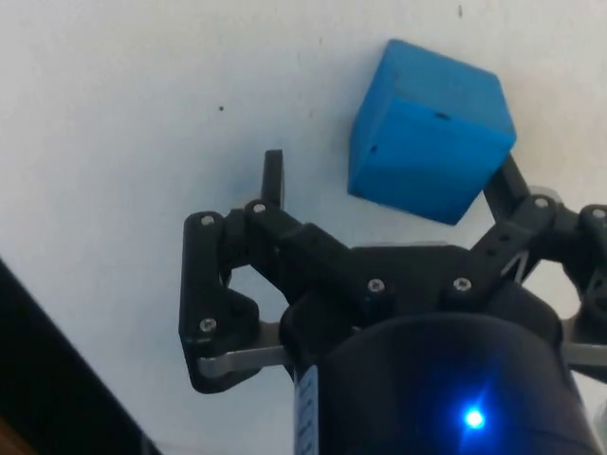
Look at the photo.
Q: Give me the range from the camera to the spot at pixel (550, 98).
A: Somewhere near 0.256 m.
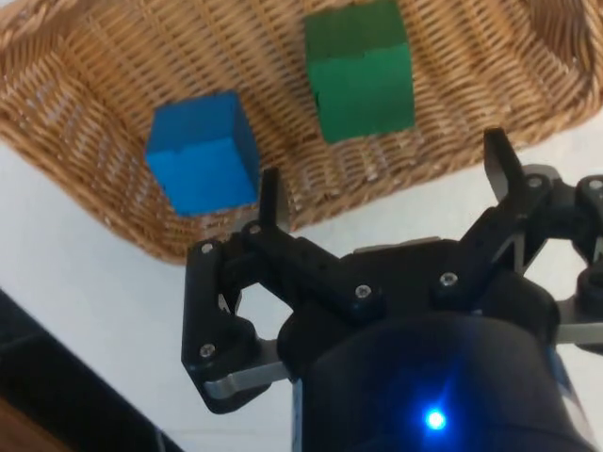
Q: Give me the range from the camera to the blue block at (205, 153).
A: Somewhere near 0.306 m.
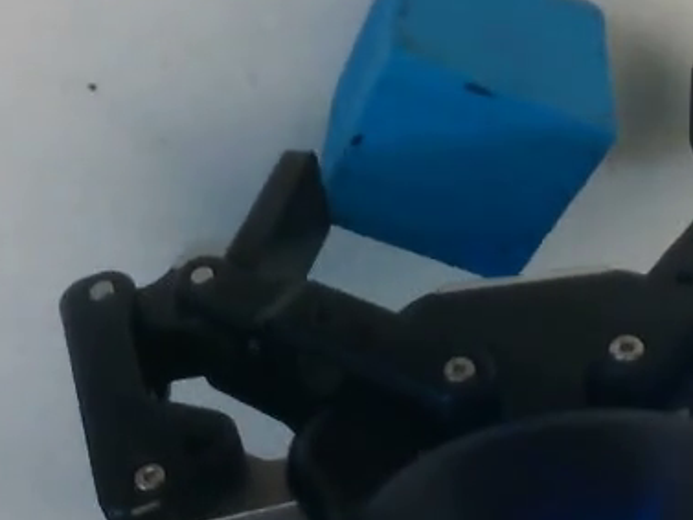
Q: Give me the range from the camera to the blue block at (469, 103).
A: Somewhere near 0.221 m.
